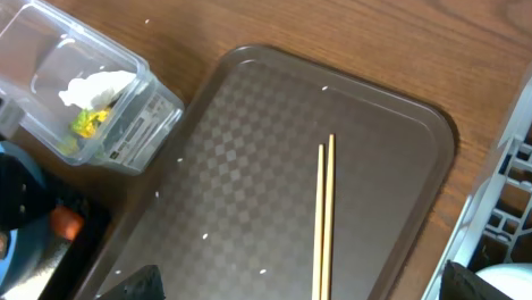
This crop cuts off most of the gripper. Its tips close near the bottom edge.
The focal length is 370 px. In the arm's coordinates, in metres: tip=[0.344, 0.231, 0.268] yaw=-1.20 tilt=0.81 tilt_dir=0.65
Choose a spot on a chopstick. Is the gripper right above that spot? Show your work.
Chopstick: pixel (324, 194)
Going straight down, the gripper lands at: (387, 294)
Gap right in the image ≈ -0.057 m
Gap up in the image ≈ 0.098 m
Image right, in the arm's axes = (cos(yaw), sin(yaw)) = (cos(-1.20), sin(-1.20)) = (0.362, -0.932)
Image up, in the arm's axes = (-sin(yaw), cos(yaw)) = (0.932, 0.362)
Move = gap right × image right + gap up × image up = -0.057 × (0.362, -0.932) + 0.098 × (0.932, 0.362) = (0.071, 0.089) m
Goal = tip + move = (0.344, 0.231) + (0.071, 0.089) = (0.415, 0.320) m
Distance to move = √(0.071² + 0.089²) = 0.114 m
Lined up (within 0.02 m)? 0.114 ≥ 0.02, so no
